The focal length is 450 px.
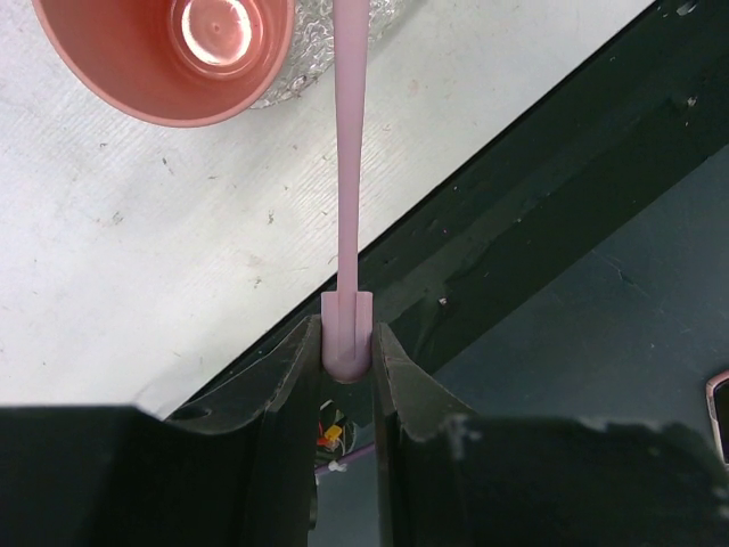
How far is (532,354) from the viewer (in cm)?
42.5

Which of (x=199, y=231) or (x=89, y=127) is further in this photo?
(x=199, y=231)

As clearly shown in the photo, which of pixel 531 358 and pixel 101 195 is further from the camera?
pixel 531 358

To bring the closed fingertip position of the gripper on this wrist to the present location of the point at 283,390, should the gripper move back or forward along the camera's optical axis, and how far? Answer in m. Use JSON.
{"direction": "back", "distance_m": 0.064}

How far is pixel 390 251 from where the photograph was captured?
35.5cm

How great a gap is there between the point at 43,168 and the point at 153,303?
0.378ft

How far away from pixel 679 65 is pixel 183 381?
1.504 ft

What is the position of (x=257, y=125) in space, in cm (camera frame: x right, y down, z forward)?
(-7.0, -10.2, 29.9)

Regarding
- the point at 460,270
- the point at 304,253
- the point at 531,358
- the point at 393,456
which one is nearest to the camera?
the point at 393,456

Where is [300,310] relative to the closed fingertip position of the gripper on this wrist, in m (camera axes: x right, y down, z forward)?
(-0.045, 0.009, 0.215)

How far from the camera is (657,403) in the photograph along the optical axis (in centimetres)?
48.5

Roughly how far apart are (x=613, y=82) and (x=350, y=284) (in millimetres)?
304

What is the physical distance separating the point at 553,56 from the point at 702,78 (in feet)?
0.41

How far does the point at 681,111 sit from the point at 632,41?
7.3cm

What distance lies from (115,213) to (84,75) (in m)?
0.17

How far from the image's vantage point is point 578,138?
1.116 ft

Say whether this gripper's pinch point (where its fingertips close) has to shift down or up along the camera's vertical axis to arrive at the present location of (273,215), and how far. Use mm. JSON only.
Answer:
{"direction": "up", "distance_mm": 63}

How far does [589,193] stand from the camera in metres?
0.36

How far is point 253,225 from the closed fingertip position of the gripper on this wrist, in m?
0.20

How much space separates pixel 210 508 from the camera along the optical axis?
33 mm

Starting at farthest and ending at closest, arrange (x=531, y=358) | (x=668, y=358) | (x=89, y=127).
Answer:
(x=668, y=358) > (x=531, y=358) > (x=89, y=127)

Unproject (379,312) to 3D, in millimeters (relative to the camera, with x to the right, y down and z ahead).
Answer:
(15, 28, 375)

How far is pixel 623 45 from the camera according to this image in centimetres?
31.7

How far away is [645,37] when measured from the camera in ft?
1.04

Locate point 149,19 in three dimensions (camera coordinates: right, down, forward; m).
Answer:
(-0.115, -0.140, 0.239)

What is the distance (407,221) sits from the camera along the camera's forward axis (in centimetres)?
34.7

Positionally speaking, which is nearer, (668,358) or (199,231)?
(199,231)
